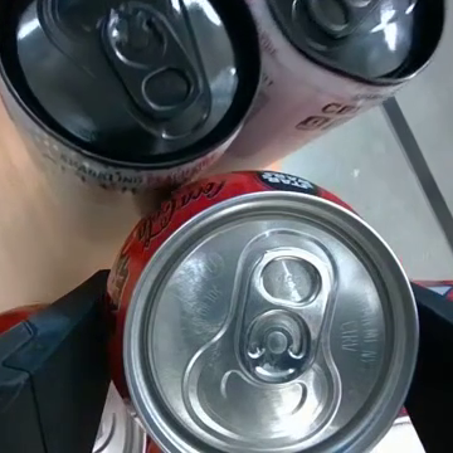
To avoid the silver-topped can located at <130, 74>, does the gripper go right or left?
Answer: Right
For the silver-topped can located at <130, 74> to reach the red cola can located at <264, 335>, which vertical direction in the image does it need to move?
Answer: Down
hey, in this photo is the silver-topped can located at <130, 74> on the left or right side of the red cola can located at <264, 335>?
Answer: Left
